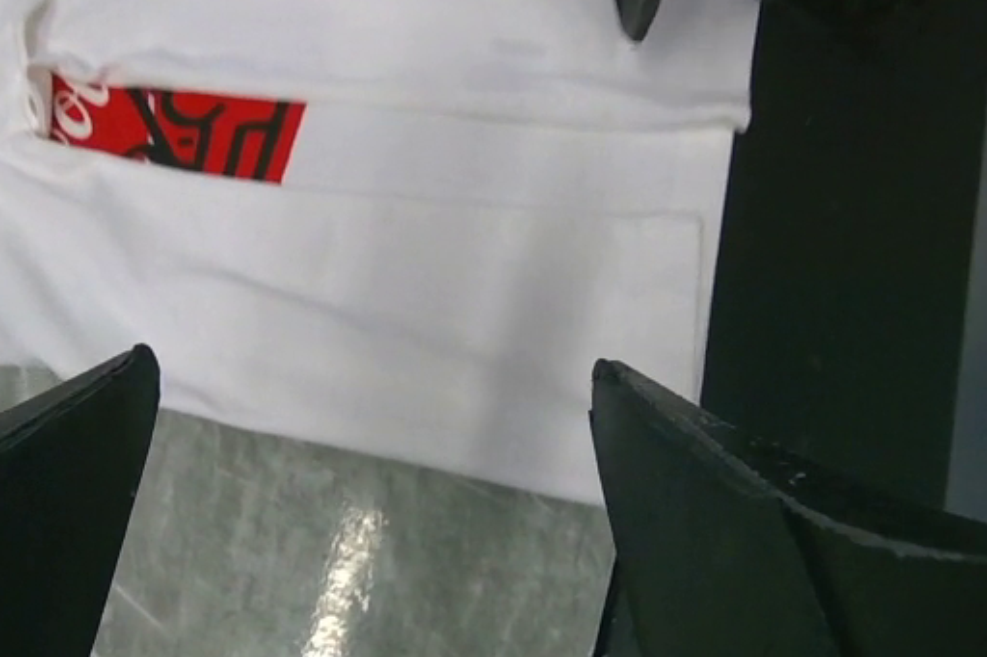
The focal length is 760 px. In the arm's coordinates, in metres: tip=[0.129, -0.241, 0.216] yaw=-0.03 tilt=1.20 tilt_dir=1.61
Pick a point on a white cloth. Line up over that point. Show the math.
White cloth: at (492, 220)
Spot straight below the gripper: (465, 460)
Offset right in the image ~ 0.016 m
Offset up in the image ~ 0.117 m
Image right, in the arm's axes = (cos(yaw), sin(yaw)) = (cos(-0.03), sin(-0.03)) = (1.000, -0.030)
Image up, in the arm's axes = (-sin(yaw), cos(yaw)) = (0.030, 1.000)
Move = offset right * image right + offset up * image up = 0.016 * (1.000, -0.030) + 0.117 * (0.030, 1.000) = (0.020, 0.117) m
Goal = tip + move = (0.129, -0.241) + (0.020, 0.117) = (0.149, -0.124) m
Length of the move = sqrt(0.020**2 + 0.117**2) = 0.119 m
Lined up before the move (within 0.02 m)? 0.119 >= 0.02, so no
